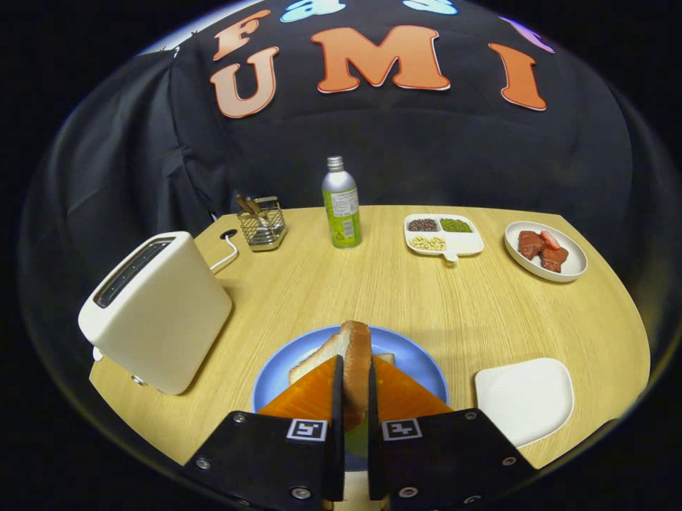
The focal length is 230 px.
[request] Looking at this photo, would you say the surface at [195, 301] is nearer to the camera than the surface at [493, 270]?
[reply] Yes
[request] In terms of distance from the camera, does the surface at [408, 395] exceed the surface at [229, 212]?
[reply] No
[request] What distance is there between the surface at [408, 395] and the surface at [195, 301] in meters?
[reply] 0.275 metres
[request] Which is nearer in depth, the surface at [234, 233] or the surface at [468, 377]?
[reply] The surface at [468, 377]
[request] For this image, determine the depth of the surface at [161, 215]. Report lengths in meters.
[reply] 0.693 metres
